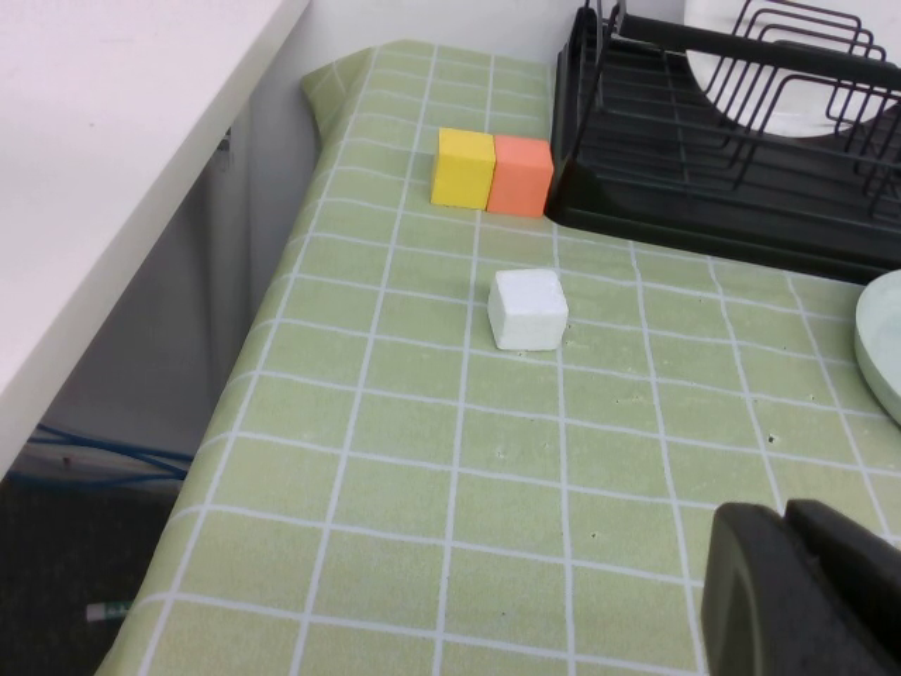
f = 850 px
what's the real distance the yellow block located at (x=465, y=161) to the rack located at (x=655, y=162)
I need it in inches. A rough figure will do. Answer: The estimated distance from the rack located at (x=655, y=162) to the yellow block located at (x=465, y=161) is 6 inches.
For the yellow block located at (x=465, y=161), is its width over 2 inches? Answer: no
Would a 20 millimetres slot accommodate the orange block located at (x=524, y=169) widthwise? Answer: no
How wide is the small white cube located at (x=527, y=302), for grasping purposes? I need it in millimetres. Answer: The estimated width of the small white cube located at (x=527, y=302) is 42 millimetres.
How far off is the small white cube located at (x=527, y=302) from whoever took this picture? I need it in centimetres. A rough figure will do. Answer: In this image, the depth of the small white cube located at (x=527, y=302) is roughly 44 centimetres.
